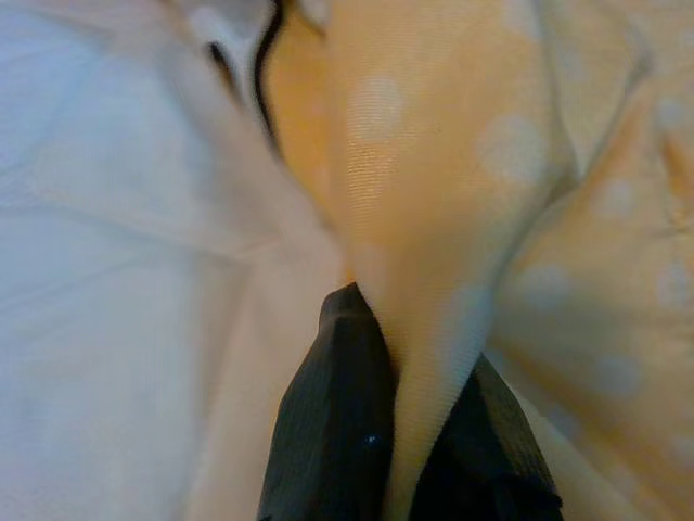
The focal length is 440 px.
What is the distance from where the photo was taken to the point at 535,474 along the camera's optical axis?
0.055 m

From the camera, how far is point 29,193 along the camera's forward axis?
13.6 centimetres

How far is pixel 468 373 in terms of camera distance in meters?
0.063

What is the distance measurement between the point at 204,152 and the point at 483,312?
0.370ft

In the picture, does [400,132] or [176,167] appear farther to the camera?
[176,167]

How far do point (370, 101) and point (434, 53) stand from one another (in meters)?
0.014

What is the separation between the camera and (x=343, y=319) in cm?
6.9

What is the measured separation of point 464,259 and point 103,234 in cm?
11.5

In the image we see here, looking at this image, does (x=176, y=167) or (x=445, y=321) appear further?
(x=176, y=167)

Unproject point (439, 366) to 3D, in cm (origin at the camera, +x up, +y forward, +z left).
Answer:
(-1.4, 6.1, -1.2)

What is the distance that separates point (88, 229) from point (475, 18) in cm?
12.2

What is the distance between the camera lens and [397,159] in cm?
6.9

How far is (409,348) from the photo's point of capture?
0.209 ft

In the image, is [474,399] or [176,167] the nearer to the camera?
[474,399]

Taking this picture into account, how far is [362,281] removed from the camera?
0.072m

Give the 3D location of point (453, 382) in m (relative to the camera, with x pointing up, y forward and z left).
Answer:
(-0.016, 0.061, -0.014)

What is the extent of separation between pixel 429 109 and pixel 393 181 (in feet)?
0.045

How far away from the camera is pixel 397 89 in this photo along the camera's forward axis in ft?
0.236

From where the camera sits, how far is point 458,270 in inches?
2.47

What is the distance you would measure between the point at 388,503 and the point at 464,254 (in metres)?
0.036

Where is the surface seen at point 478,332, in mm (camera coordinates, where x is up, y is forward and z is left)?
(-10, 64, -19)
